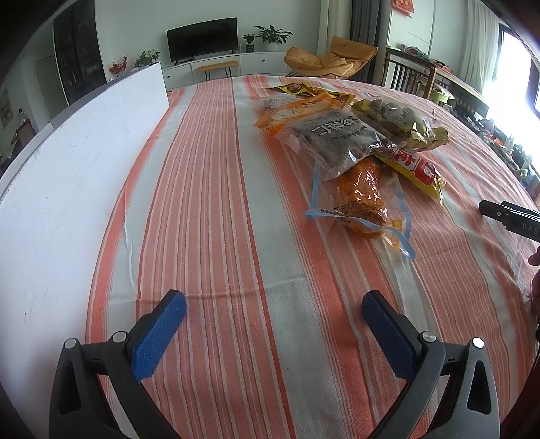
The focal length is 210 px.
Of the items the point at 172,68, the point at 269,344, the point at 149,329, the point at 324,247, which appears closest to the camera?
the point at 149,329

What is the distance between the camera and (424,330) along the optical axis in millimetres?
91

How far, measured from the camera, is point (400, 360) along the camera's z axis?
0.058m

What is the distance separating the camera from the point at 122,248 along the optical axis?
0.407 ft

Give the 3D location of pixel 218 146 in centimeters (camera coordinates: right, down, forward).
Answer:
(-5.6, -8.7, 19.6)

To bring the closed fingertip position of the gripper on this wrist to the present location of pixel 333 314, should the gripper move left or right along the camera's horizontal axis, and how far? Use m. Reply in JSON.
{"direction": "right", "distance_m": 0.033}

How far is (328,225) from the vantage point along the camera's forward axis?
0.137 m

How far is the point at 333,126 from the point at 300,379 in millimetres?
188

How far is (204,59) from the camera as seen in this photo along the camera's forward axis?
1676mm

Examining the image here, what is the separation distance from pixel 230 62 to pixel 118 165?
240.9 cm

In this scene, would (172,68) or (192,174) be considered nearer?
(192,174)

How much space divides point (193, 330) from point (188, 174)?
0.432 feet

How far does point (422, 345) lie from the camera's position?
0.054m

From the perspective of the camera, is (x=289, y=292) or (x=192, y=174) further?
(x=192, y=174)

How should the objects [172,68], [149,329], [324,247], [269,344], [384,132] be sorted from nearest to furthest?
[149,329] → [269,344] → [324,247] → [384,132] → [172,68]

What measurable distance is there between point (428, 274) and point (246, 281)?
0.124 metres

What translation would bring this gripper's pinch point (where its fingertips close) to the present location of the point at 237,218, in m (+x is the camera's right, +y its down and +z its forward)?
(-0.024, -0.044, 0.010)

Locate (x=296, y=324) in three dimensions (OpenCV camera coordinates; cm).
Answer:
(1.2, 4.8, 9.9)

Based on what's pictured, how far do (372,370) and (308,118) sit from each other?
0.206 m

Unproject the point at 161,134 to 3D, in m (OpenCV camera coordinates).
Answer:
(-0.146, -0.128, 0.224)

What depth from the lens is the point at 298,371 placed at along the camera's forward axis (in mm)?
84

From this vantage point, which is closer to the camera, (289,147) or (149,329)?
(149,329)

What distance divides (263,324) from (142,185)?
16.3 centimetres

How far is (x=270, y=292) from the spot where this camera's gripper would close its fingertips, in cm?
2.1

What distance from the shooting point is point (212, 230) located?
0.439 feet

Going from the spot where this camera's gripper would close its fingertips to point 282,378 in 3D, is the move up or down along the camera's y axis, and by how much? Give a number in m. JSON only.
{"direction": "down", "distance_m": 0.036}

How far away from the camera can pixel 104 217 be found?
0.133 meters
